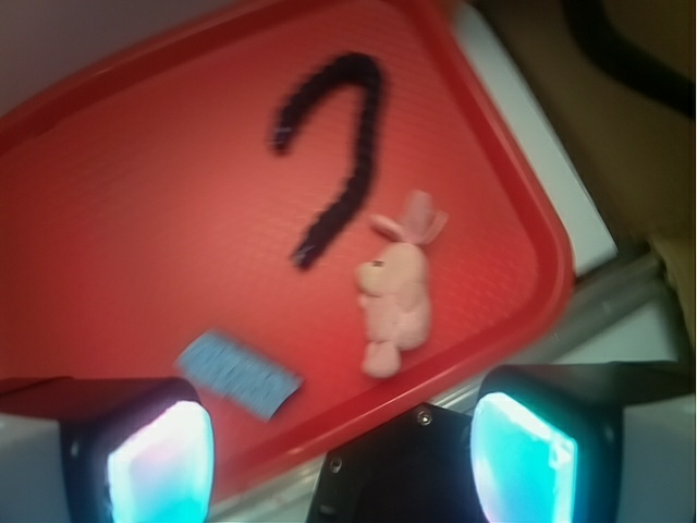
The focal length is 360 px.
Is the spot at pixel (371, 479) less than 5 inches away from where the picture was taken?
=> No
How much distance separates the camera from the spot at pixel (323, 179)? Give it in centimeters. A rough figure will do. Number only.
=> 25
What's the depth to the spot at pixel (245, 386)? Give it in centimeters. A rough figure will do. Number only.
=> 21
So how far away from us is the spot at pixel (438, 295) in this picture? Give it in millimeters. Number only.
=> 240
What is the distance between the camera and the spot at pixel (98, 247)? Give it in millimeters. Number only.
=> 238
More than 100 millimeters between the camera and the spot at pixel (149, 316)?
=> Yes
